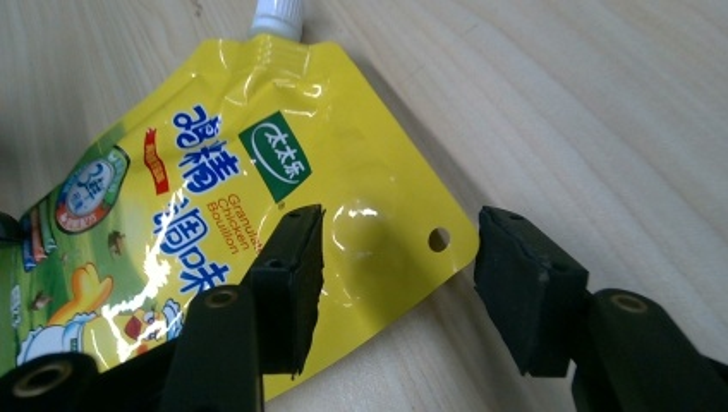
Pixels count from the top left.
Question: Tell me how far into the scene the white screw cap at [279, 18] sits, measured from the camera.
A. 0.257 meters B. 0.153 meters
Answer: B.

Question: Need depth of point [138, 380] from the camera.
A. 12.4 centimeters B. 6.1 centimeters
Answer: B.

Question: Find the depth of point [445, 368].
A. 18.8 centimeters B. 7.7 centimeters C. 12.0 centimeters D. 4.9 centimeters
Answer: C.

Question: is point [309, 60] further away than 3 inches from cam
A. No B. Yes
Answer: B.

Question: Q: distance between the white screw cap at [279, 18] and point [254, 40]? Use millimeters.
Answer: 14 millimeters

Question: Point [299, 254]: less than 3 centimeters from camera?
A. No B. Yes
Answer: A.

